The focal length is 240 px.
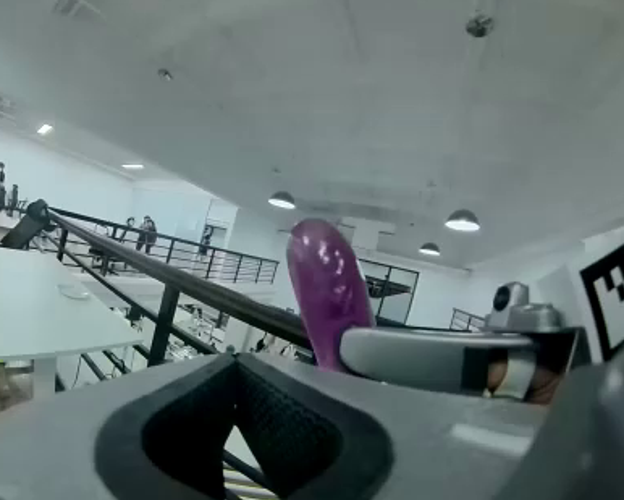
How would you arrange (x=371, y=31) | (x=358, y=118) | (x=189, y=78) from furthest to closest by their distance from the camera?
(x=358, y=118), (x=189, y=78), (x=371, y=31)

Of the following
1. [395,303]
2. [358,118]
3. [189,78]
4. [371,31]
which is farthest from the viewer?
[395,303]

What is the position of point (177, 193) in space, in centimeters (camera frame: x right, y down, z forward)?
(-256.8, -112.0, 415.0)

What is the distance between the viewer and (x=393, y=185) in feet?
11.749

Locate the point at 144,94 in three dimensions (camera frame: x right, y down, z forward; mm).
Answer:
(-1442, -1463, 1634)

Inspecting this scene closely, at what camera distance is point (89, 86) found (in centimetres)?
116.0

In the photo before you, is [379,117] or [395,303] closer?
[379,117]

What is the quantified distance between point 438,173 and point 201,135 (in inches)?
114.22

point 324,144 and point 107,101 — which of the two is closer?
point 107,101

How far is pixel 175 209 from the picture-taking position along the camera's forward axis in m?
4.083

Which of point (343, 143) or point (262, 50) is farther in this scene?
point (343, 143)

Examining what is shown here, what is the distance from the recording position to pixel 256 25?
51.15 inches

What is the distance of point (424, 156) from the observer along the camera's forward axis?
270.2 centimetres

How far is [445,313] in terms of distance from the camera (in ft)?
16.651

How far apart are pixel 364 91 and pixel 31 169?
5070mm

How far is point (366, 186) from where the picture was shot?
12.564 feet

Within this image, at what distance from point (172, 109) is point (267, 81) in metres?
1.017

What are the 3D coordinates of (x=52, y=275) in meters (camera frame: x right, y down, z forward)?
(-0.834, 0.100, 0.509)

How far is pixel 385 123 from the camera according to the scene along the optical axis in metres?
2.299

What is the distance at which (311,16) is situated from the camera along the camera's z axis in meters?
1.255

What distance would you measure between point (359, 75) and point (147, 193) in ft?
14.852

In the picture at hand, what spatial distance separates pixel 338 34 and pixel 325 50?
0.564 feet

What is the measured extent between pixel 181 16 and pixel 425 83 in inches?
74.60
